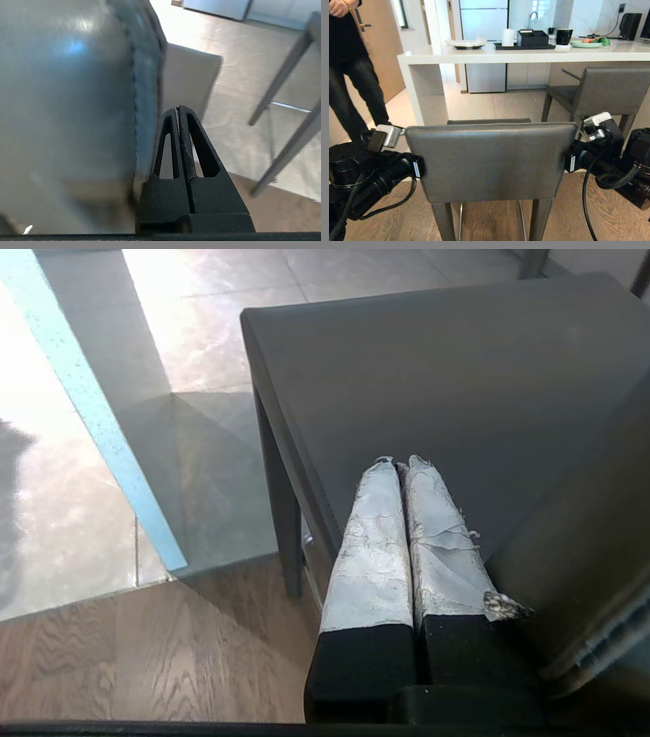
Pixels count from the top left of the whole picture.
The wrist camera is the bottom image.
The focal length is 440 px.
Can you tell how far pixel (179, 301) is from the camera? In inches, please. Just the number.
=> 67.0
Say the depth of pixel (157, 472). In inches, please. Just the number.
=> 33.3
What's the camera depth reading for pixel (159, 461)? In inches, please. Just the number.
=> 35.0
